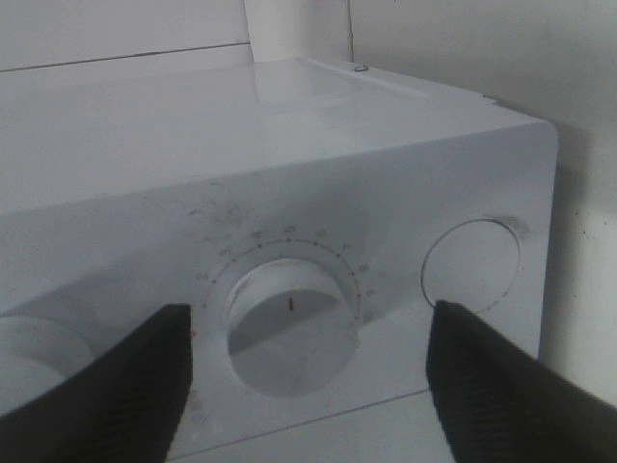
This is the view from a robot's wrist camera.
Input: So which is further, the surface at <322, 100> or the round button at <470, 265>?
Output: the surface at <322, 100>
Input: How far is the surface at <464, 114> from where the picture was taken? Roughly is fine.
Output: approximately 159 mm
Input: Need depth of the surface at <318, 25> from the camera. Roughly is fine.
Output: approximately 452 mm
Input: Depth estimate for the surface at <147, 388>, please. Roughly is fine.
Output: approximately 91 mm
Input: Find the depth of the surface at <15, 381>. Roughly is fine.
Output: approximately 120 mm
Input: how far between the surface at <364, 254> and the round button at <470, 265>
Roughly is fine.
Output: approximately 37 mm
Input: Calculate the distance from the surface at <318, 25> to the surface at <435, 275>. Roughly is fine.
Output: approximately 356 mm
